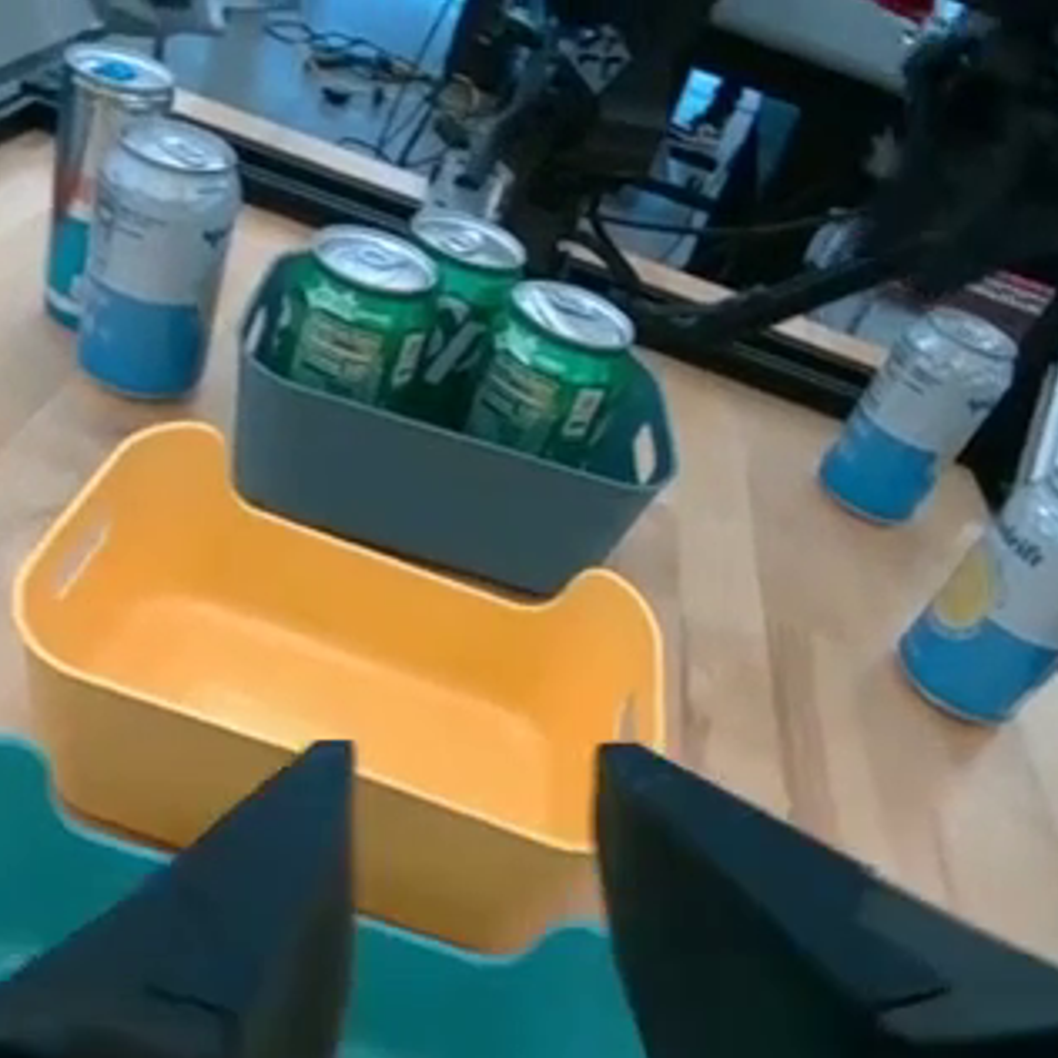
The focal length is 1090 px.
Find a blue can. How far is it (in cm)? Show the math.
Location: (939, 380)
Edge pixels: (851, 508), (982, 321)
Size in the image = sqrt((982 - 851)^2 + (508 - 321)^2) = 228 px
Real size ≈ 13.0 cm
Distance = focal length * real size / size in the image = 1090 * 13.0 / 228 = 62.1 cm
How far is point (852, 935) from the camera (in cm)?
6.5
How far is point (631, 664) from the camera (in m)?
0.395
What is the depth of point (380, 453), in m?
0.469
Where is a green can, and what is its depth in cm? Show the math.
Location: (554, 380)
Edge pixels: (529, 450), (582, 292)
Size in the image = sqrt((582 - 529)^2 + (450 - 292)^2) = 167 px
Real size ≈ 7.4 cm
Distance = focal length * real size / size in the image = 1090 * 7.4 / 167 = 48.3 cm
